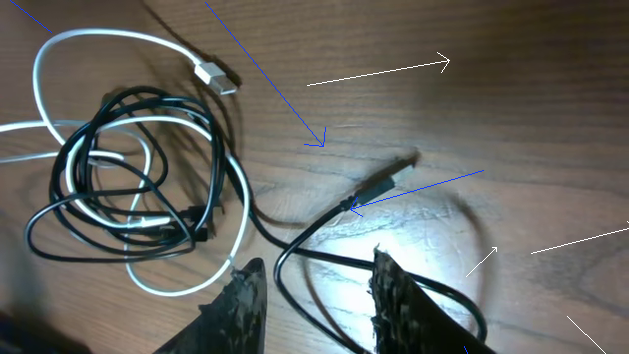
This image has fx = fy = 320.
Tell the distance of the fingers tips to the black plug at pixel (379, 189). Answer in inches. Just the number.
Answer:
3.7
